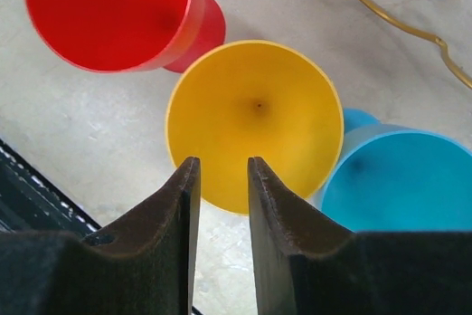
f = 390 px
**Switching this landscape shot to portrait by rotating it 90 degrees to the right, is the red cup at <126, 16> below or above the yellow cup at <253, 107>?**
above

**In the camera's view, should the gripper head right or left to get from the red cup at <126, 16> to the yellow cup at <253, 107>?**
right

